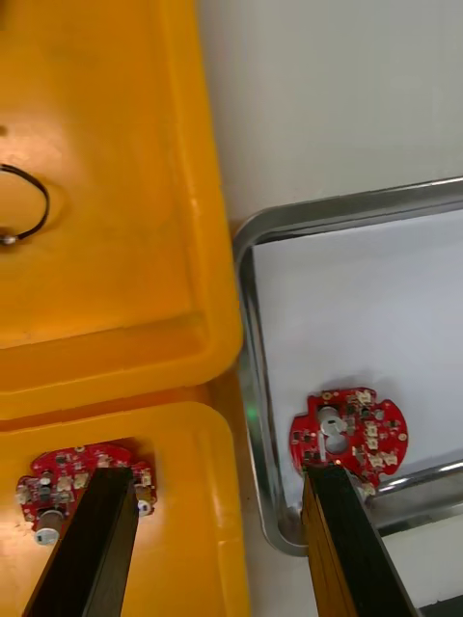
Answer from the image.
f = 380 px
Input: Point to any bin, then give the depth in cm. Answer 'n/a' if you can't see it.
Output: column 193, row 492, 28.6 cm
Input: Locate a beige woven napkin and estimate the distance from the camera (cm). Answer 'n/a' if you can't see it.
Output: n/a
Input: I need to know if point column 156, row 483 is closer than 57 cm to the camera.
Output: Yes.
Input: how far between point column 288, row 255 and point column 315, row 52
Tell me briefly.
Output: I get 13.0 cm.
Input: Tell me the distance from the viewpoint to the tray at column 309, row 337. Tell me briefly. Answer 'n/a' if you can't see it.
Output: About 27.5 cm from the camera.
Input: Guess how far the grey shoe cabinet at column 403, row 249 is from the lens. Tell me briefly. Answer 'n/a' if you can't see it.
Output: n/a
